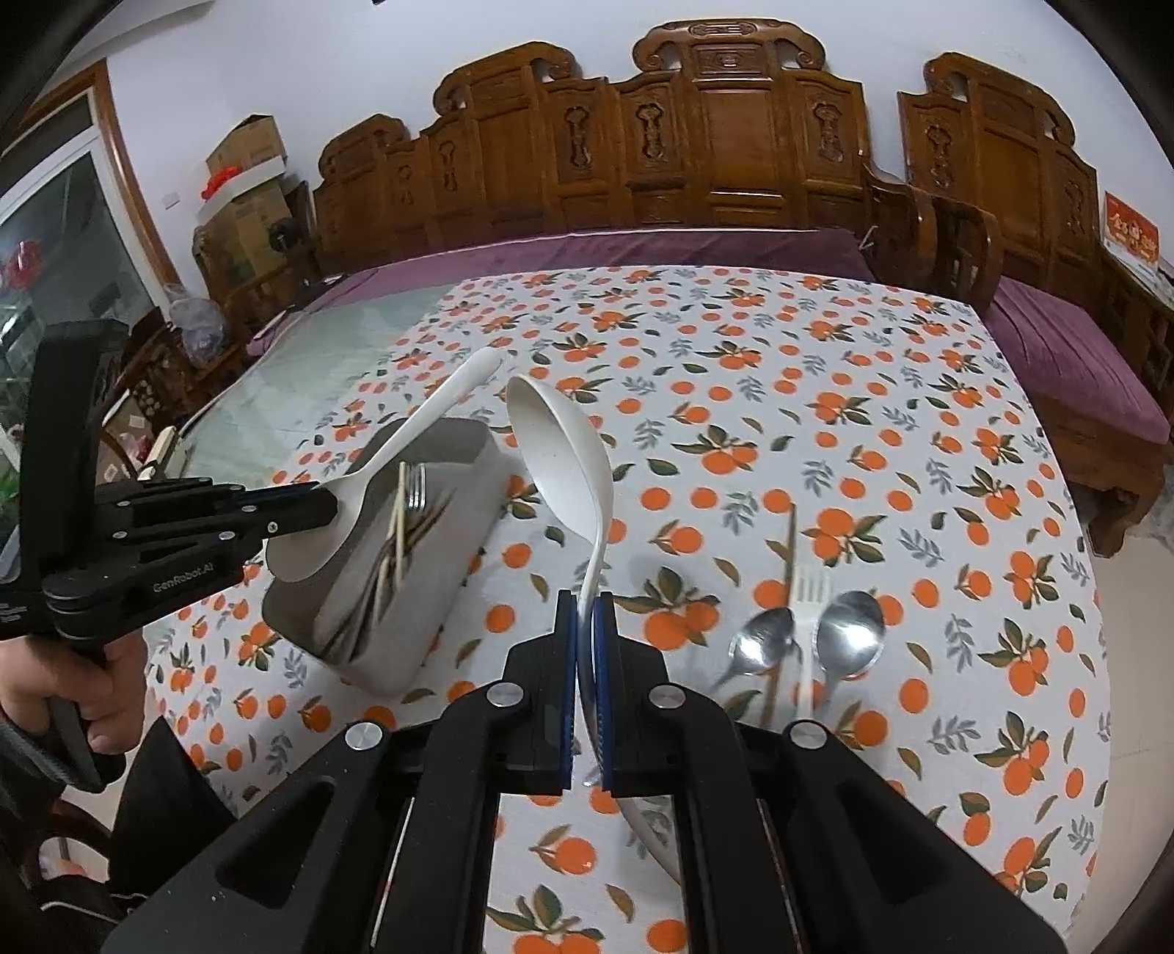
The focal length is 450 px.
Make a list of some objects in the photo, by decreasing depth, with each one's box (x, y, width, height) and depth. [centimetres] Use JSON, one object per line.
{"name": "carved wooden sofa", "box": [315, 18, 622, 271], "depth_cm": 82.8}
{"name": "purple seat cushion", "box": [307, 228, 568, 82], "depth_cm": 81.5}
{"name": "metal fork", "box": [405, 464, 22, 63], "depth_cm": 36.7}
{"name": "white plastic fork", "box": [790, 562, 42, 158], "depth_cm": 24.9}
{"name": "metal spoon", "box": [710, 607, 86, 86], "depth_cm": 22.1}
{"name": "metal spoon", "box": [815, 591, 71, 110], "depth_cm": 20.7}

